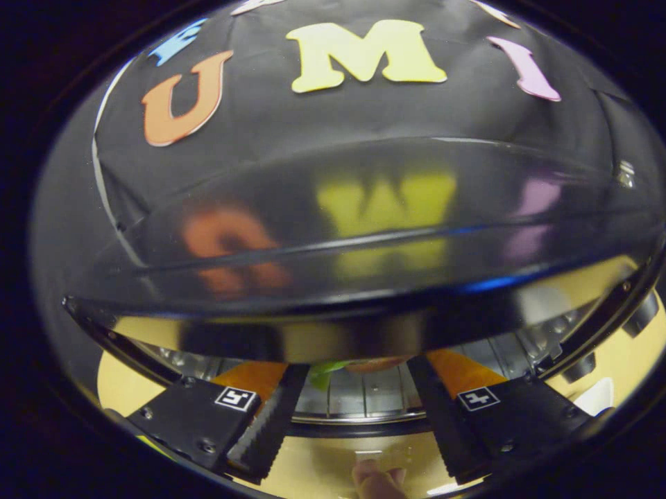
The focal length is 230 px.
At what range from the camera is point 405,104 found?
14.06 inches

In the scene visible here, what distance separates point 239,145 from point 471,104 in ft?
1.702

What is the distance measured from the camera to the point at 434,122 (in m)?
0.369

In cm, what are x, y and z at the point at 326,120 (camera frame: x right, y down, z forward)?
(-1.9, -29.7, 38.4)

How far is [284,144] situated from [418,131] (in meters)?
0.282

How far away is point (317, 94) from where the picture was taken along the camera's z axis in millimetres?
355

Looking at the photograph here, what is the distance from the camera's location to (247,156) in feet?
1.324

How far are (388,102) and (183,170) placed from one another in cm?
47.0

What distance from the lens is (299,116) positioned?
0.377m

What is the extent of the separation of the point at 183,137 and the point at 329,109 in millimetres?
342

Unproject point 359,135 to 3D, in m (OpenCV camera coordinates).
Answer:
(0.048, -0.265, 0.400)

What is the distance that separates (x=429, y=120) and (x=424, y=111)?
24 millimetres

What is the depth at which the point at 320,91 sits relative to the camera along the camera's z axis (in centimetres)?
35.1

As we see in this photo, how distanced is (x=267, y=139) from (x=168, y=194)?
0.883 feet

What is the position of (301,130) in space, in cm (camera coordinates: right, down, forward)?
(-6.9, -27.4, 39.2)

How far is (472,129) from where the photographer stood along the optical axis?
14.10 inches

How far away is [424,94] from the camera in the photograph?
0.335 metres

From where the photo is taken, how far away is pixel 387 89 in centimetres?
34.2
